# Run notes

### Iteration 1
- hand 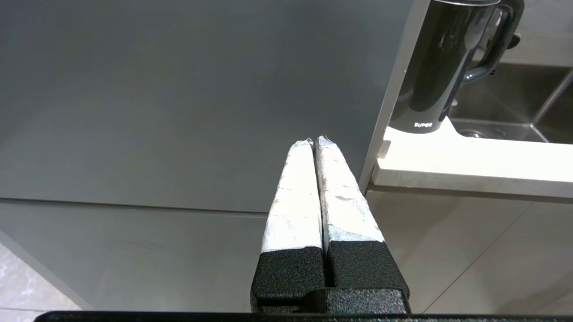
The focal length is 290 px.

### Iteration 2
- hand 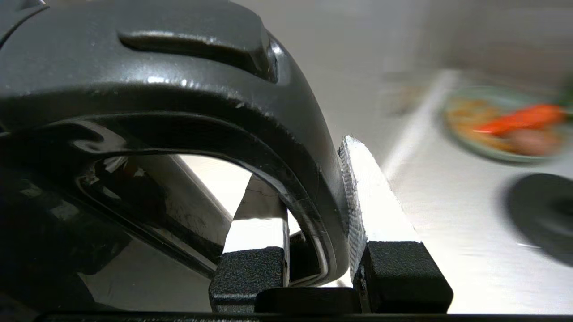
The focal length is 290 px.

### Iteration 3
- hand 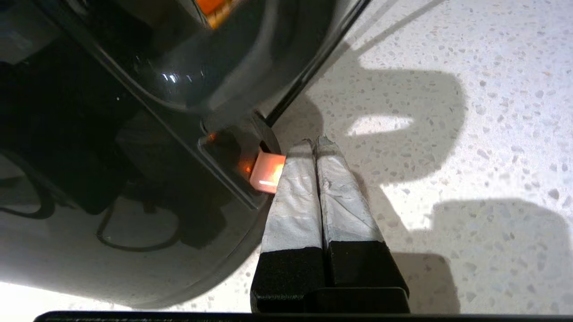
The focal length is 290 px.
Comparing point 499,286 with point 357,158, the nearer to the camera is point 499,286.
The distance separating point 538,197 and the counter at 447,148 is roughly 4.7 centimeters.
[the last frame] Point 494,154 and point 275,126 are 13.4 centimeters apart.
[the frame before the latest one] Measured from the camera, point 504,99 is 46.2 centimeters away.
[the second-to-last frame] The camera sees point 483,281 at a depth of 35.0 centimeters.
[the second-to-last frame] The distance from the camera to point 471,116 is 47.2 centimeters.
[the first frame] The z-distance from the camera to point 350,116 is 38.4 centimeters.
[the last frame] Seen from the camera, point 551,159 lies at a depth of 14.8 centimeters.
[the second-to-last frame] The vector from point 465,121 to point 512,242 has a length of 19.6 centimeters.
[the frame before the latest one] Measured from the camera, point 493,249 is 37.9 centimeters away.
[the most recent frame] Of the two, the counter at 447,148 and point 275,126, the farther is point 275,126.
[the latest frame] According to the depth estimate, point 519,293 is 12.3 centimeters from the camera.
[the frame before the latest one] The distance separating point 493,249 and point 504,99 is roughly 24.5 centimeters.
